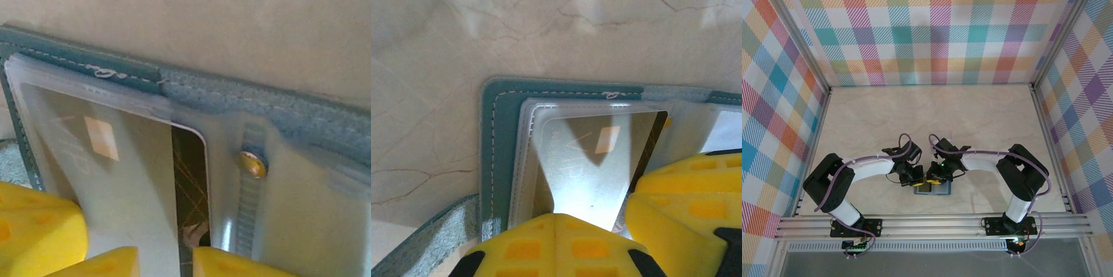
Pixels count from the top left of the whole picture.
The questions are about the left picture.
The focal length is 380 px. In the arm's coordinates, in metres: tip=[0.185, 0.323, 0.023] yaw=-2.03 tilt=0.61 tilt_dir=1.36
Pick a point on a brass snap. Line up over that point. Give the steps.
Brass snap: pixel (251, 165)
Spot straight below the gripper: (177, 251)
Gap right in the picture ≈ 0.014 m
Gap up in the picture ≈ 0.034 m
Picture right, in the arm's axes = (cos(yaw), sin(yaw)) = (cos(-2.03), sin(-2.03)) = (-0.443, -0.896)
Picture up, in the arm's axes = (-sin(yaw), cos(yaw)) = (0.896, -0.443)
Move = gap right · picture right + gap up · picture up = 0.014 · (-0.443, -0.896) + 0.034 · (0.896, -0.443) = (0.024, -0.028) m
New position = tip + move = (0.185, 0.323) + (0.024, -0.028) = (0.209, 0.295) m
Distance to move = √(0.024² + (-0.028)²) = 0.037 m
Lined up already (within 0.02 m)? 0.037 ≥ 0.02, so no
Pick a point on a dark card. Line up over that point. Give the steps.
Dark card: pixel (189, 179)
Spot straight below the gripper: (177, 251)
Gap right in the picture ≈ 0.002 m
Gap up in the picture ≈ 0.025 m
Picture right, in the arm's axes = (cos(yaw), sin(yaw)) = (cos(-2.03), sin(-2.03)) = (-0.443, -0.896)
Picture up, in the arm's axes = (-sin(yaw), cos(yaw)) = (0.896, -0.443)
Move = gap right · picture right + gap up · picture up = 0.002 · (-0.443, -0.896) + 0.025 · (0.896, -0.443) = (0.022, -0.013) m
New position = tip + move = (0.185, 0.323) + (0.022, -0.013) = (0.207, 0.310) m
Distance to move = √(0.022² + (-0.013)²) = 0.026 m
Lined up already (within 0.02 m)? 0.026 ≥ 0.02, so no
